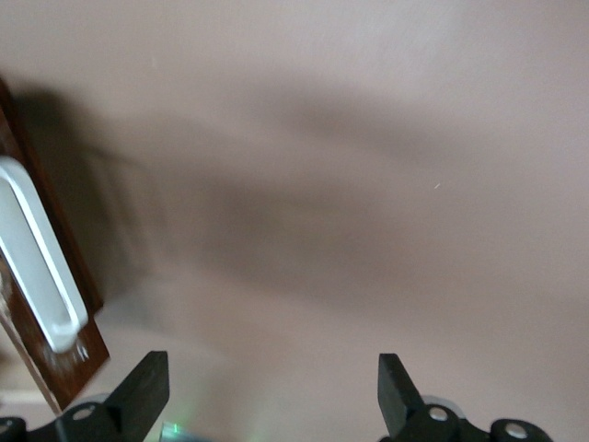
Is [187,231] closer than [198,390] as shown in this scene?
Yes

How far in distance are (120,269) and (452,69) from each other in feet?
1.65

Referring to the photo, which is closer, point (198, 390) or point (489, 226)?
point (489, 226)

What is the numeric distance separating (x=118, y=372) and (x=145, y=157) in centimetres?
43.3

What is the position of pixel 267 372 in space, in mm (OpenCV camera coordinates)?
(-48, 237, 576)

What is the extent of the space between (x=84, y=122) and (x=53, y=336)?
9.85 inches

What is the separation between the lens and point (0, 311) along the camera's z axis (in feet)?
1.04

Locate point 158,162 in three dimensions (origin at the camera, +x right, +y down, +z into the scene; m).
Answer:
(-0.171, -0.079, 0.440)

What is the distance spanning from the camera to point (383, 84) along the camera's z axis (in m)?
0.36

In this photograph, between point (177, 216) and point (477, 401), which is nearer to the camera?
point (177, 216)

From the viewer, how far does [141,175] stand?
1.484ft

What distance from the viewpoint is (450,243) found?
0.42m

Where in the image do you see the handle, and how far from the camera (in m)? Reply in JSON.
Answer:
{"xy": [35, 263], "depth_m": 0.343}

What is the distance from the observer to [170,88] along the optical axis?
39.5 cm

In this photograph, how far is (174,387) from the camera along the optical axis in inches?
25.00

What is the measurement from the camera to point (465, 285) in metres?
0.44

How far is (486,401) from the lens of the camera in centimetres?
52.3

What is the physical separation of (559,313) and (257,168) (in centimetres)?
40.9
